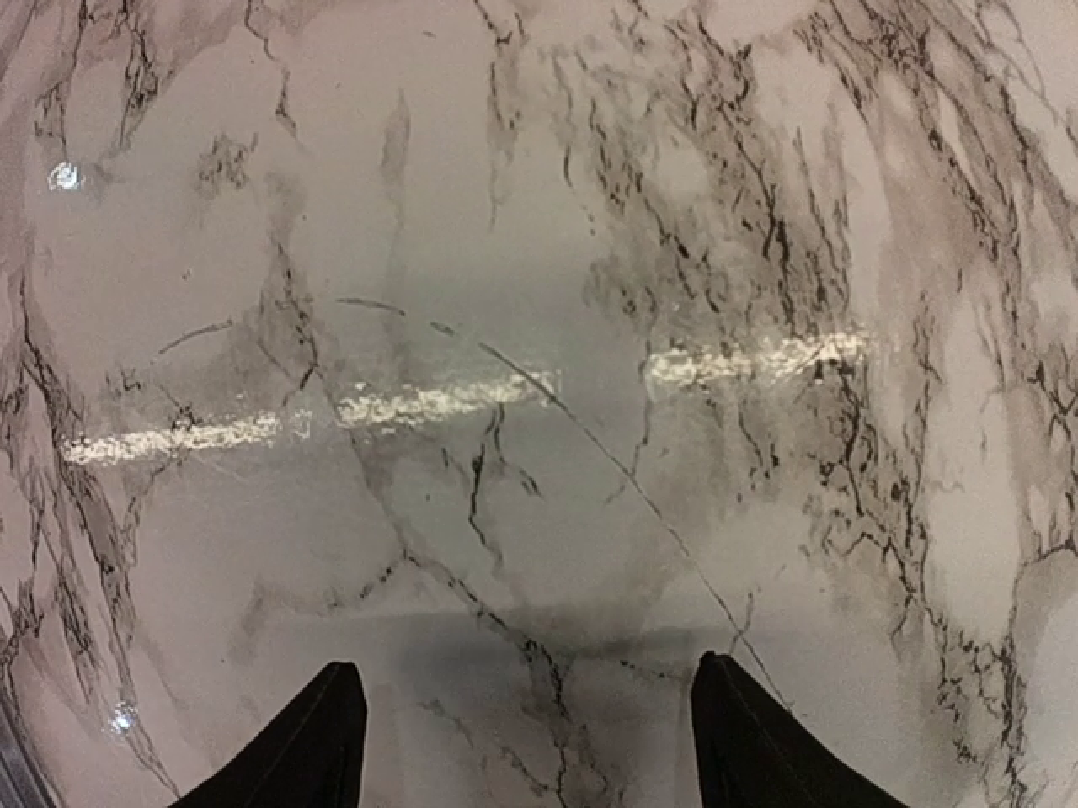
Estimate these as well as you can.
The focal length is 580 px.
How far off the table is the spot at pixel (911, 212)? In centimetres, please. 0.0 centimeters
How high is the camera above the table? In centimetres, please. 10.3 centimeters
